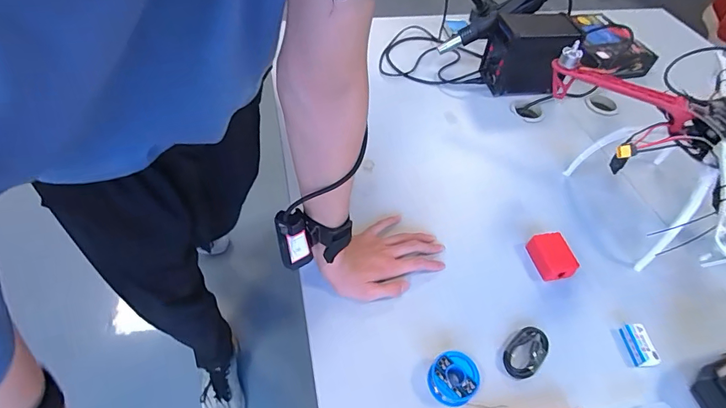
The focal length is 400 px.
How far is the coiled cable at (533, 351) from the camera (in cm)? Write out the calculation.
Edges: (541, 330), (508, 374)
Real span ≈ 7.0 cm
Apparent span = √((541 - 508)² + (374 - 330)²) = 55 px
Distance = focal length × real span / apparent span = 400 × 7.0 / 55 = 50.9 cm
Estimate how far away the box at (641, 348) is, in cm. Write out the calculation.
Edges: (629, 323), (648, 367)
Real span ≈ 6.1 cm
Apparent span = √((648 - 629)² + (367 - 323)²) = 48 px
Distance = focal length × real span / apparent span = 400 × 6.1 / 48 = 50.8 cm
